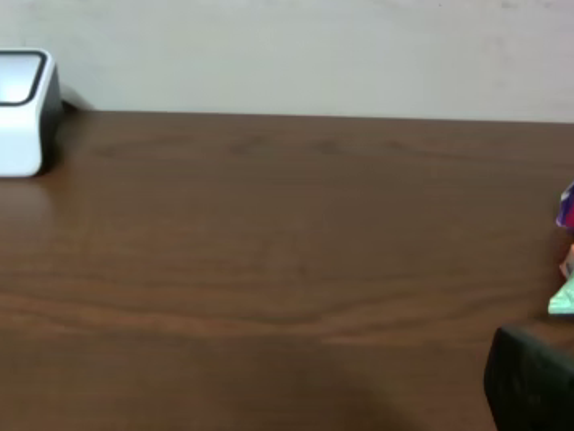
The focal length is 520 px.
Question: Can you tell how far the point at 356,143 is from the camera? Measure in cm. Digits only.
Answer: 57.4

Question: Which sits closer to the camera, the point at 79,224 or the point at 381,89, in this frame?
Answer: point at 79,224

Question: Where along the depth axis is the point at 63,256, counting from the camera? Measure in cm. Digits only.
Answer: 37.5

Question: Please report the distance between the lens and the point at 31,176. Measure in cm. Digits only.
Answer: 46.5

